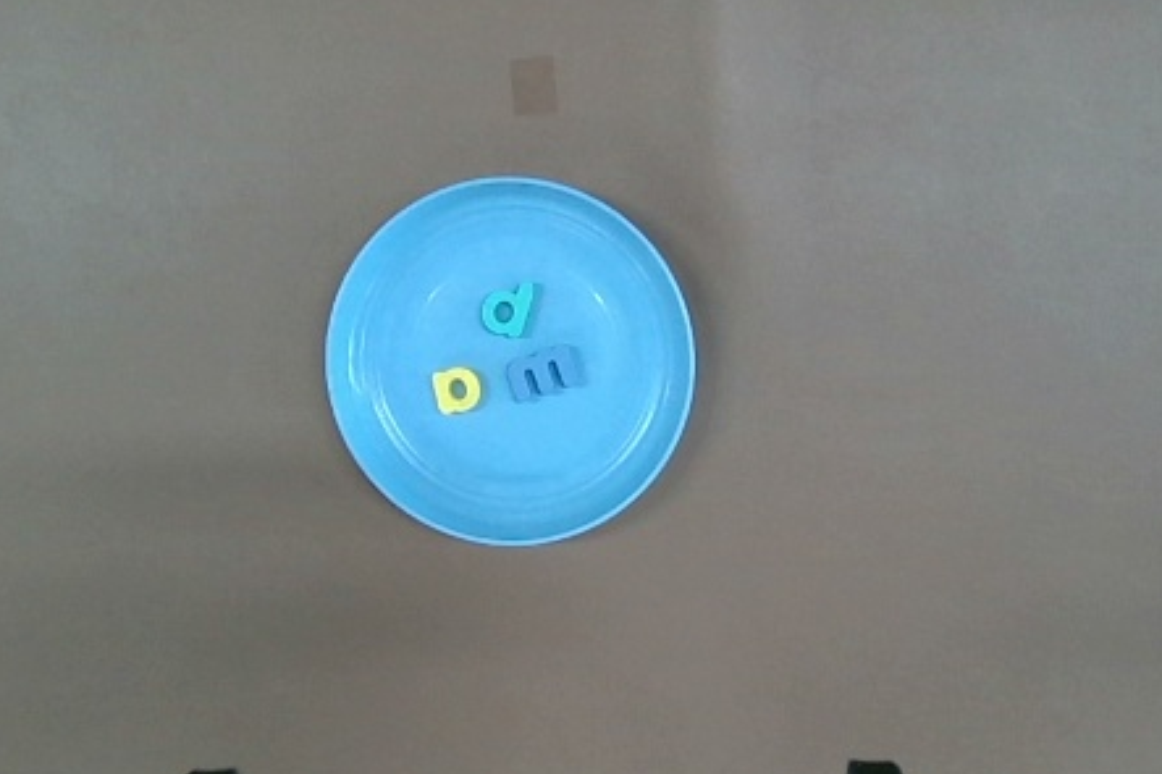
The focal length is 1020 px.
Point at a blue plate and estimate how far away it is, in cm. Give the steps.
Pixel: (510, 334)
Opposite edges: (428, 197), (592, 525)
Span in pixels = √((592 - 428)² + (525 - 197)²) = 367 px
Actual span ≈ 19.7 cm
Depth = focal length · actual span / span in pixels = 1020 · 19.7 / 367 = 54.8 cm
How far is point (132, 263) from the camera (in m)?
0.568
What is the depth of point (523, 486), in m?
0.570
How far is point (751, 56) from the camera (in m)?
0.546
